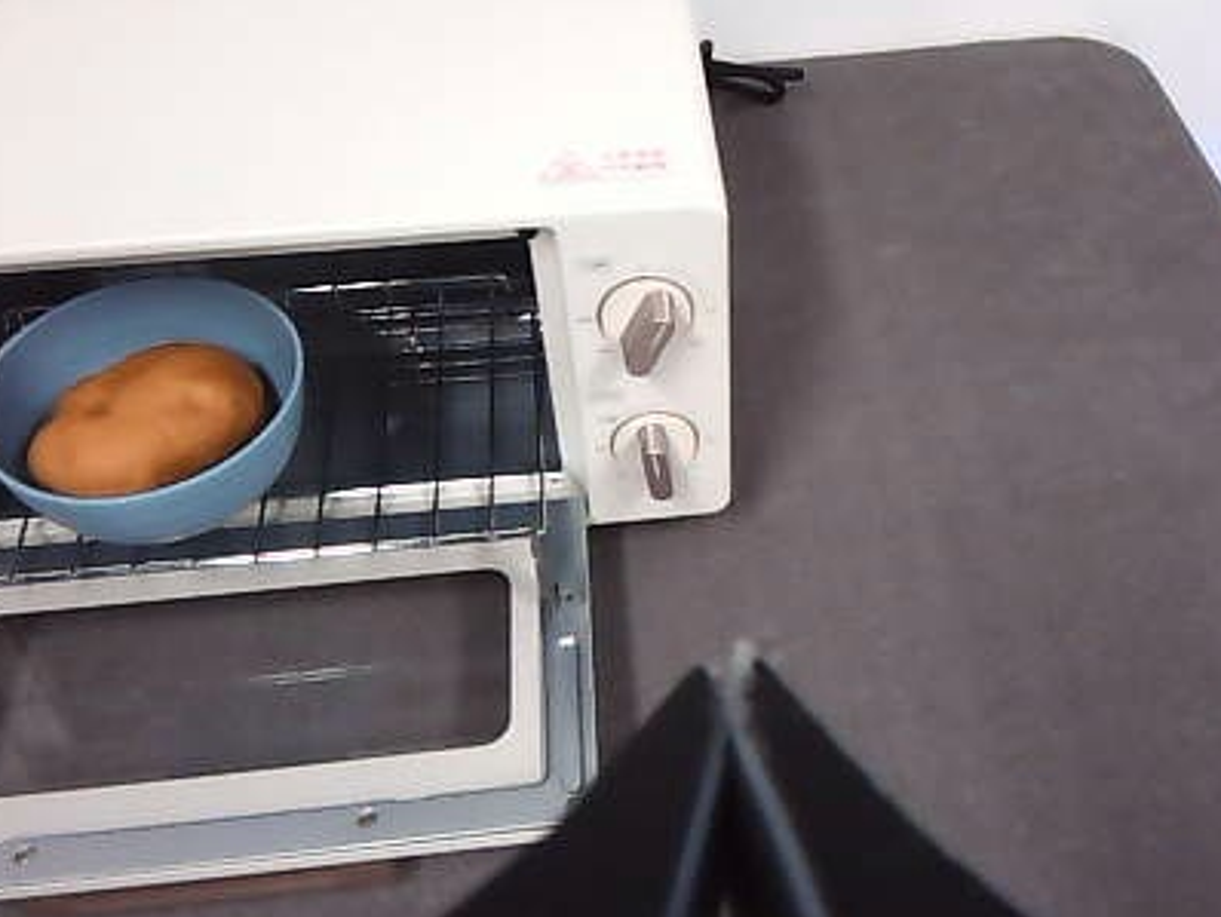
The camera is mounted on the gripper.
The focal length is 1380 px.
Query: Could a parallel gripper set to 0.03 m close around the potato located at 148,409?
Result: No.
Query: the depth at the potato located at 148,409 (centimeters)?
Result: 51.3
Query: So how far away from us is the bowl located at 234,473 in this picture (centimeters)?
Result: 51.4
